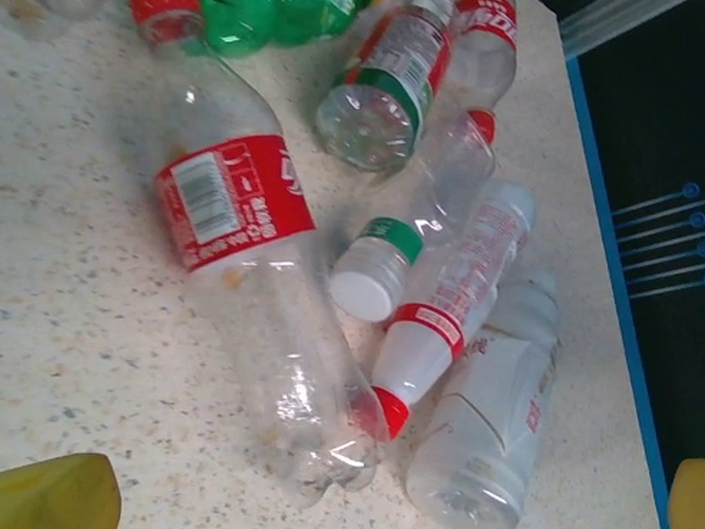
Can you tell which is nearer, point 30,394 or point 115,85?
point 30,394

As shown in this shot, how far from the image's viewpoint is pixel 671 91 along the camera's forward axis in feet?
2.18

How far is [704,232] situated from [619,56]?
0.26 m

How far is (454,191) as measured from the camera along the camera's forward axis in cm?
35.6

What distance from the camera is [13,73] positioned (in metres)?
0.24

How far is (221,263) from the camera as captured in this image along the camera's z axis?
0.24 m

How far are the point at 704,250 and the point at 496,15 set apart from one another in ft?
1.27

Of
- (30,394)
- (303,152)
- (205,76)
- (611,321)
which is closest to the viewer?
(30,394)

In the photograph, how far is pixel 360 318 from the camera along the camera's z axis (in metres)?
0.32

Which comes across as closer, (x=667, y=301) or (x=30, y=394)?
(x=30, y=394)

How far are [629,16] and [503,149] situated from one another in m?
0.33

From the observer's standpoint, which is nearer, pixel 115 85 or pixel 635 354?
pixel 115 85

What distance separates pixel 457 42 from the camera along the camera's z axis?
44.9 centimetres

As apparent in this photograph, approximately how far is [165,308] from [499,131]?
0.38 meters

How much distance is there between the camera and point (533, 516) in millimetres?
417

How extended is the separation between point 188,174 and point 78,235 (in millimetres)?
55

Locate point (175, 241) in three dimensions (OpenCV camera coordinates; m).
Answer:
(-0.085, -0.011, 0.273)

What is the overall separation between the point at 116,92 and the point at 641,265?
622mm

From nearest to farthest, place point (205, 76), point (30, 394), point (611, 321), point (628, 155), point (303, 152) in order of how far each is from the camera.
1. point (30, 394)
2. point (205, 76)
3. point (303, 152)
4. point (611, 321)
5. point (628, 155)

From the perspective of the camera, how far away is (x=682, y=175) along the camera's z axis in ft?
2.12

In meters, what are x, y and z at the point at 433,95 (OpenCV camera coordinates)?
(0.051, -0.105, 0.349)

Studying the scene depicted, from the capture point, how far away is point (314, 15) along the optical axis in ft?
1.02

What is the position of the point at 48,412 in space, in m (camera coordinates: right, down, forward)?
(-0.117, 0.057, 0.219)
